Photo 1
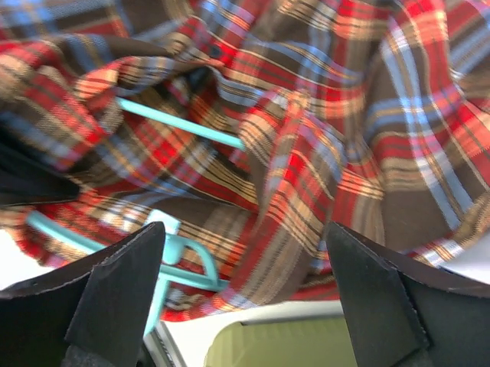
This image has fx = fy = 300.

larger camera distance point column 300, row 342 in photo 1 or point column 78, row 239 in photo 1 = point column 300, row 342 in photo 1
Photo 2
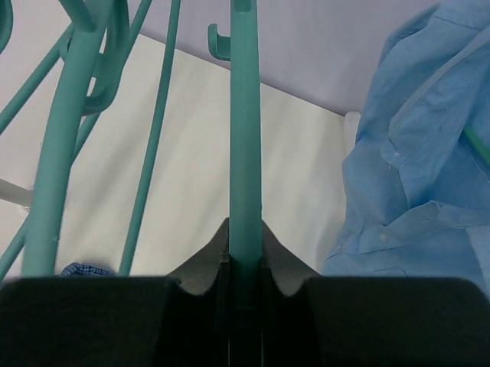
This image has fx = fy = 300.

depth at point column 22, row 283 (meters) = 0.034
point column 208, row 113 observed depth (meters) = 0.552
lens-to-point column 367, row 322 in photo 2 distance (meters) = 0.031
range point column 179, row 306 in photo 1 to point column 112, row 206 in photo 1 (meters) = 0.081
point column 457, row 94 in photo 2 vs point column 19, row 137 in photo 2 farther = point column 19, row 137 in photo 2
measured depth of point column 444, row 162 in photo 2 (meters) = 0.240
